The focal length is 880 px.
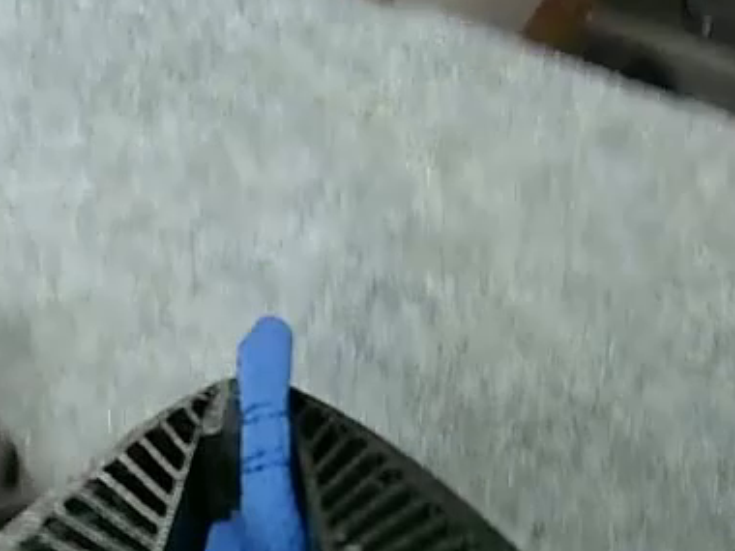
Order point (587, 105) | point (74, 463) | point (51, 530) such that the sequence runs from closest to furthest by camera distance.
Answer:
point (51, 530) → point (74, 463) → point (587, 105)

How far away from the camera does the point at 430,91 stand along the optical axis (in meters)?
0.262

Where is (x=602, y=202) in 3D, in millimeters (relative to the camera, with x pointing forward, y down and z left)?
(255, -21, -66)

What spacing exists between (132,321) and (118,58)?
0.267 ft

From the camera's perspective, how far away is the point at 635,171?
0.259 metres

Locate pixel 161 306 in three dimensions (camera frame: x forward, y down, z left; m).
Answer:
(0.232, 0.008, 0.055)

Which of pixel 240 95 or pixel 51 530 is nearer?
pixel 51 530

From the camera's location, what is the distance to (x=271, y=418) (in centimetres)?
11.7

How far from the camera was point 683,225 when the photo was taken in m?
0.255

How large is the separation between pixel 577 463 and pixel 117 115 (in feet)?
0.518

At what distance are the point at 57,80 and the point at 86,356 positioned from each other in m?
0.084

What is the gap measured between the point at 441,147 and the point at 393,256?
37 mm

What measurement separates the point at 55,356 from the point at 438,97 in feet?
0.430

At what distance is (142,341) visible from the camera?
228 millimetres

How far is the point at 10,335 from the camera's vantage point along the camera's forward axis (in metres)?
0.224

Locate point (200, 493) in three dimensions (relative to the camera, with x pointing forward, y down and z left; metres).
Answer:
(0.110, 0.028, 0.021)

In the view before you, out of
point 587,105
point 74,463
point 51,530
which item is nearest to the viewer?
point 51,530

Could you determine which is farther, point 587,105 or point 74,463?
point 587,105

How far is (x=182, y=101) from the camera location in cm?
25.3

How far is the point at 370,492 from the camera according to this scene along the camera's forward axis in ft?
0.329

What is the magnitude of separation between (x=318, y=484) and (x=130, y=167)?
16.3 centimetres

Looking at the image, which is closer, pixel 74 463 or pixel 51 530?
pixel 51 530

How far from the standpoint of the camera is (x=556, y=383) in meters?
0.236
